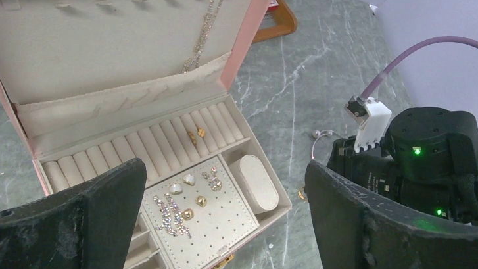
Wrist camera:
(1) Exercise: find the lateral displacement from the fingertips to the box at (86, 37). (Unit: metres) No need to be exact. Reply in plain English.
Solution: It's 0.11 m left.
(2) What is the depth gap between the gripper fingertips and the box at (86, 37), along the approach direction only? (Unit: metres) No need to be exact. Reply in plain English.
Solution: Close to 0.10 m.
